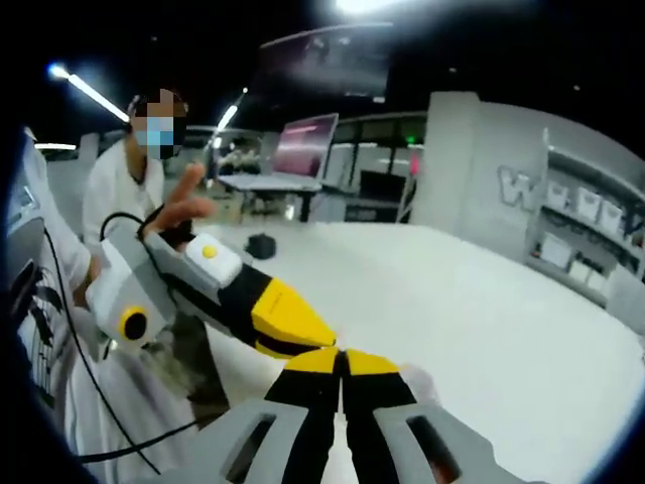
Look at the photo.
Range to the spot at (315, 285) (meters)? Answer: 0.288 meters
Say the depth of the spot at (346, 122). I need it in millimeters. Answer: 3270 millimeters
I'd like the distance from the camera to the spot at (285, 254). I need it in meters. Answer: 0.377 meters
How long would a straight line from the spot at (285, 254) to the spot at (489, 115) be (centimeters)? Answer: 234.6 centimeters
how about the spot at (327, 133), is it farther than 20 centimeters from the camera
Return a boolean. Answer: true
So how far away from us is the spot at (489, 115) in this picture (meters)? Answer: 1.373 meters
